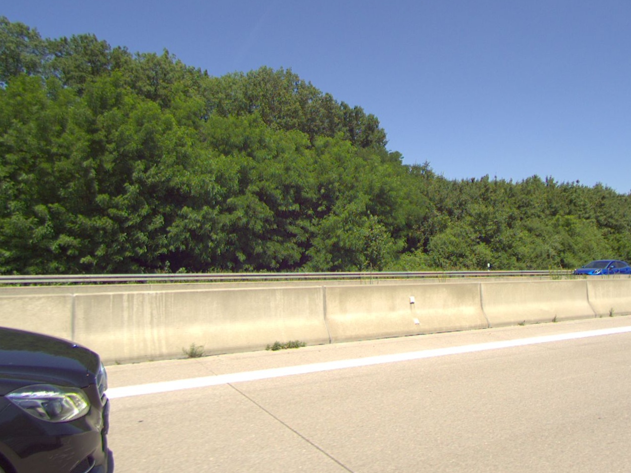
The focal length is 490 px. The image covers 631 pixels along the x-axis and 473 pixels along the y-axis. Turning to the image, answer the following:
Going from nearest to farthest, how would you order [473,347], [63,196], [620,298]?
[473,347] → [620,298] → [63,196]

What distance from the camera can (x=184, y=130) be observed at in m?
31.0

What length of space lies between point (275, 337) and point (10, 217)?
2123 centimetres

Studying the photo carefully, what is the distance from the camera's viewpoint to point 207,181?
29073mm

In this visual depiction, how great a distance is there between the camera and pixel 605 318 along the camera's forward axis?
1017 cm

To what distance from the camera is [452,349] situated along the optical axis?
23.0 ft

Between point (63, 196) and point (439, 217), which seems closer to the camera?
point (63, 196)

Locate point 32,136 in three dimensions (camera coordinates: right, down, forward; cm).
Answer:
(-1423, -481, 2457)

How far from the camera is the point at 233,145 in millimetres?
36296

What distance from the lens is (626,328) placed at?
9.03 metres

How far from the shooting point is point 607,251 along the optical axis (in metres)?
53.7

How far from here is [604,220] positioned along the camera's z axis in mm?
61182

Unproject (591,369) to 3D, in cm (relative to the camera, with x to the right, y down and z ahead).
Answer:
(330, 153, 587)

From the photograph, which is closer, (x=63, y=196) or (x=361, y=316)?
(x=361, y=316)

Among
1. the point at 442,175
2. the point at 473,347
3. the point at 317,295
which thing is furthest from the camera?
the point at 442,175

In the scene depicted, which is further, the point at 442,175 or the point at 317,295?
the point at 442,175

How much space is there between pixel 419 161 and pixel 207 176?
4839cm

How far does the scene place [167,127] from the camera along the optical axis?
3094 centimetres

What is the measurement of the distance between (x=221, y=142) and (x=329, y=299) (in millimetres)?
30231

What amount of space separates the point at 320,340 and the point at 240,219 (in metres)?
23.6

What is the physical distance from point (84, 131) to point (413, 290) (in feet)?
70.7

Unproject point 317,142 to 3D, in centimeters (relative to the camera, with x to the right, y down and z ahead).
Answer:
(16, -725, 3961)

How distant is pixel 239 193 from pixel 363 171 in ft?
51.9
